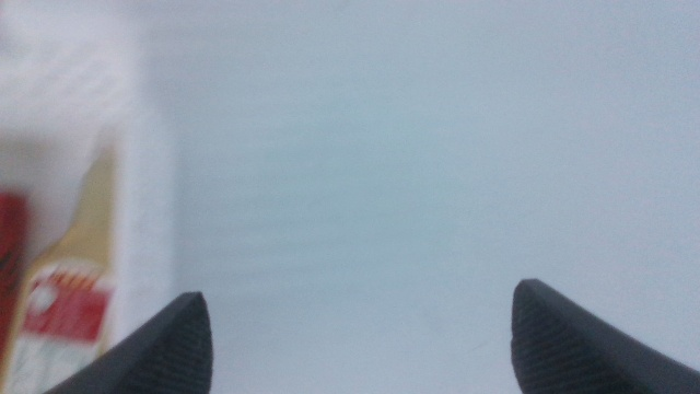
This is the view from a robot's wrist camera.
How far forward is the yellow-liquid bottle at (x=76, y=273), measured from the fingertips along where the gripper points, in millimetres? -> 127 mm
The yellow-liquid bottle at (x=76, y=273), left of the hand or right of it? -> left
